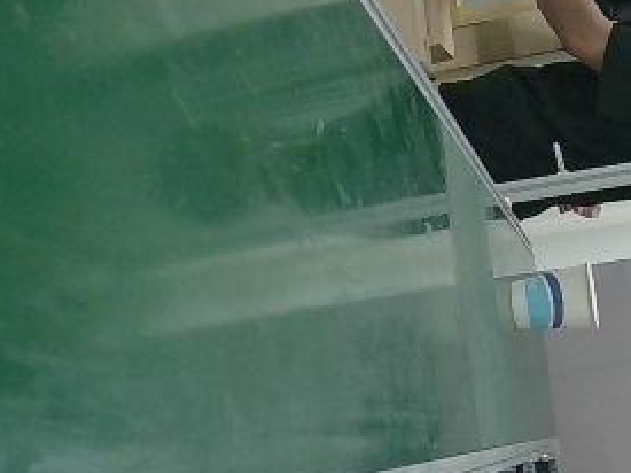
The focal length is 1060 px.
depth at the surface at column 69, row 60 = 10 inches
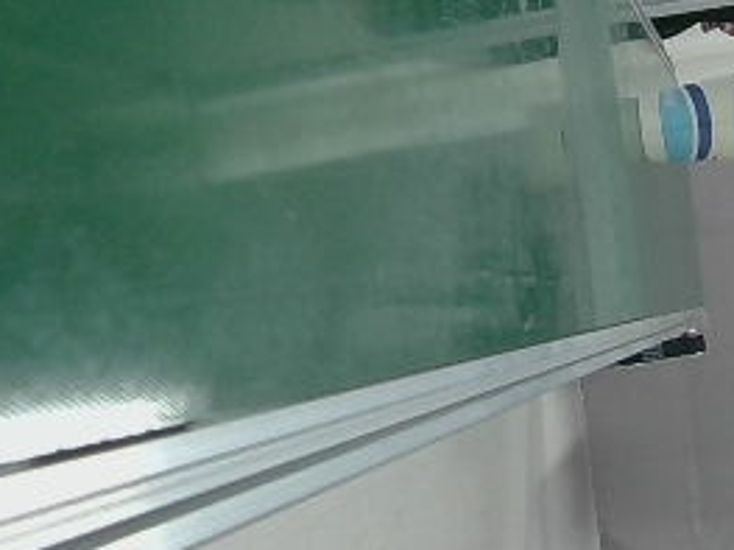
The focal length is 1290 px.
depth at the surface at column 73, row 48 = 7 inches
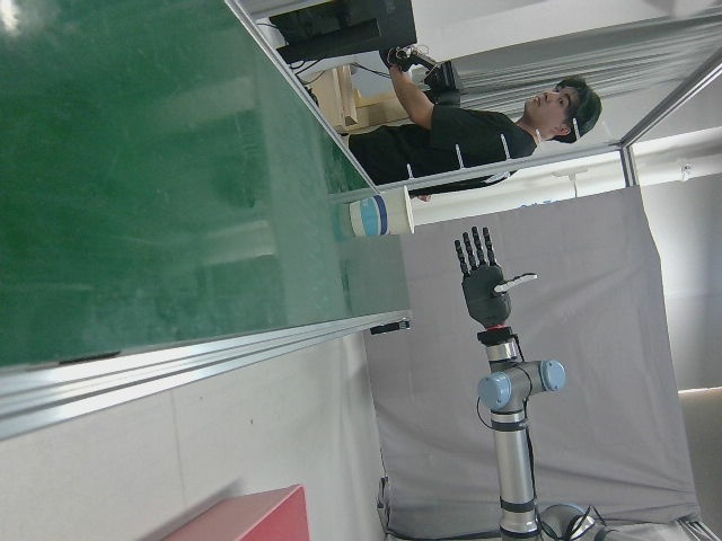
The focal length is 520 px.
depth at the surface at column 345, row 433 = 51 inches
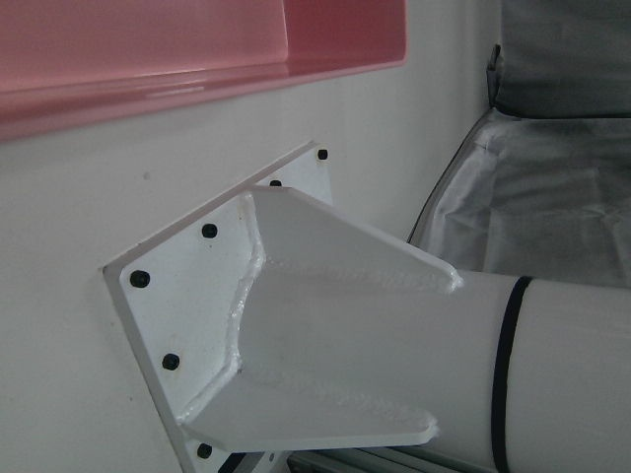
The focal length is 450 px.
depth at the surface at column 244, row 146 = 13 inches
